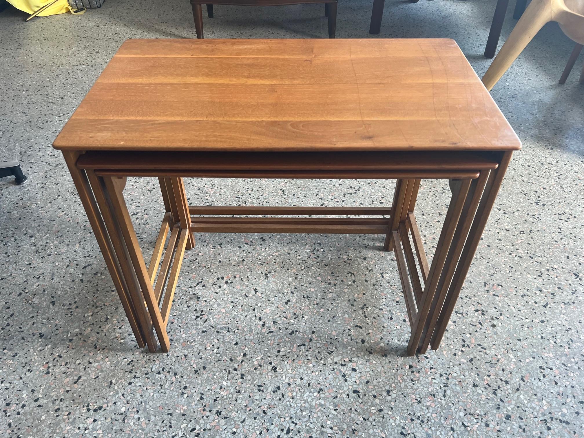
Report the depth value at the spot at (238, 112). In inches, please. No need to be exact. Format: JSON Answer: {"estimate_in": 34}
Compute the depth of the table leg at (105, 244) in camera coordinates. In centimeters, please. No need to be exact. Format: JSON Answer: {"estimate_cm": 89}
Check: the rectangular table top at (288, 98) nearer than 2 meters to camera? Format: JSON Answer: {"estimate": true}
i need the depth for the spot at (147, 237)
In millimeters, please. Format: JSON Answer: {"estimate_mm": 1308}
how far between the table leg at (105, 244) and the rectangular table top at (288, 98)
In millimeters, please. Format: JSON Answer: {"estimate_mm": 330}
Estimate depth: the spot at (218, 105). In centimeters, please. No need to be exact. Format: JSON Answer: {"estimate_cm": 87}
